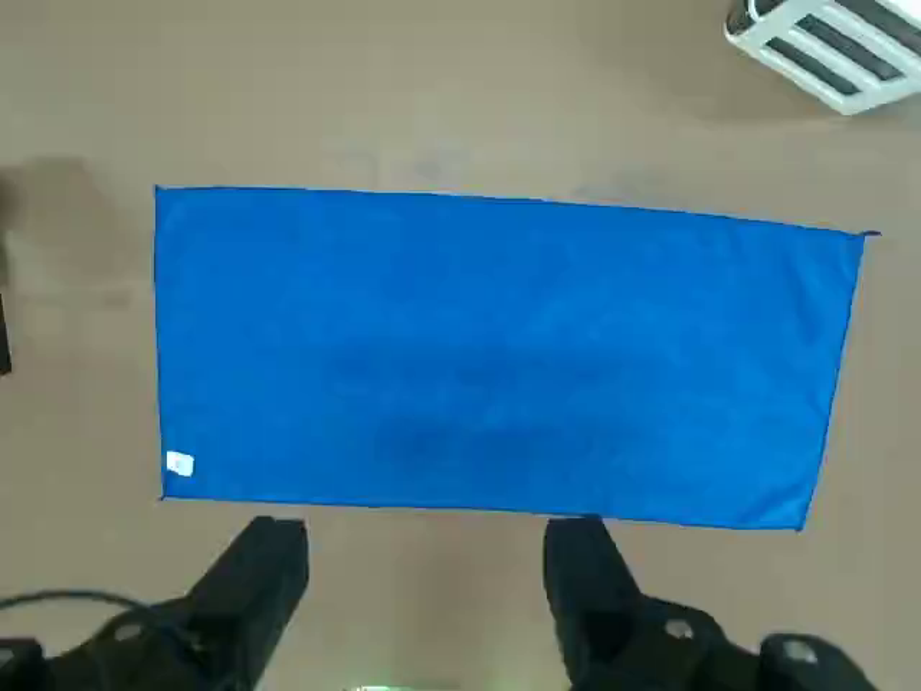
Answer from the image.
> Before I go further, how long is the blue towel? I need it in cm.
roughly 74.5 cm
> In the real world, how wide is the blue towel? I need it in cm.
roughly 34.0 cm
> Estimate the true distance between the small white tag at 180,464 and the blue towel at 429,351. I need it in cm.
roughly 31.1 cm
